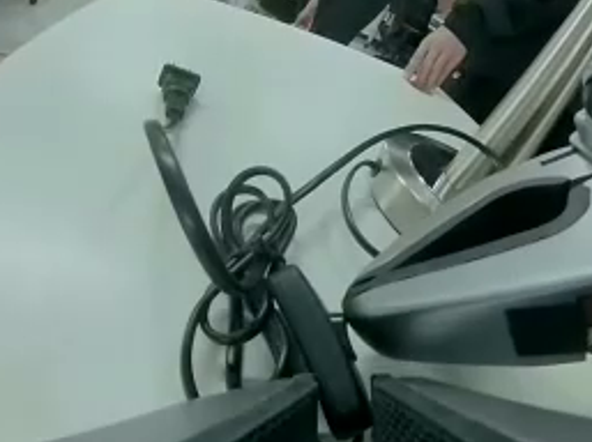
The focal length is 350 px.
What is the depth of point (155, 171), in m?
0.166
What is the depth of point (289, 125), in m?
0.266
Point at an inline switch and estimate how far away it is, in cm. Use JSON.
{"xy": [321, 337], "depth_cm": 10.7}
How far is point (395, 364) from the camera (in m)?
0.143
